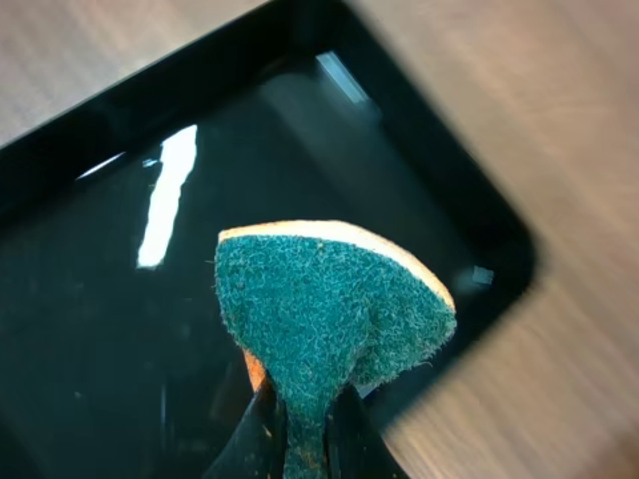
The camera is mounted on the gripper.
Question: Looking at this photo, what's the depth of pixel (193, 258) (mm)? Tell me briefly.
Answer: The distance from the camera to pixel (193, 258) is 215 millimeters.

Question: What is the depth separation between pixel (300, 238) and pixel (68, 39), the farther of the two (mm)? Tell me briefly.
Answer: The additional distance from the camera to pixel (68, 39), beyond pixel (300, 238), is 145 millimeters.

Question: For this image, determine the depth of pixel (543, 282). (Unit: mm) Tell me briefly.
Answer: The depth of pixel (543, 282) is 258 millimeters.

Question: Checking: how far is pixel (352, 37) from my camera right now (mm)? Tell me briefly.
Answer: Pixel (352, 37) sits 230 millimeters from the camera.

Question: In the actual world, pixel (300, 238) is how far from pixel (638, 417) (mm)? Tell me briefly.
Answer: The straight-line distance between pixel (300, 238) and pixel (638, 417) is 275 millimeters.

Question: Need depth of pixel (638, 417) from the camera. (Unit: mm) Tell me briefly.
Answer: The distance from the camera to pixel (638, 417) is 252 millimeters.

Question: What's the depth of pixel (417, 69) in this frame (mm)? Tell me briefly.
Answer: The distance between the lens and pixel (417, 69) is 272 millimeters.

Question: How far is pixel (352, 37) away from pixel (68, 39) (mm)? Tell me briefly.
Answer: Measured in 3D, the distance from pixel (352, 37) to pixel (68, 39) is 151 millimeters.

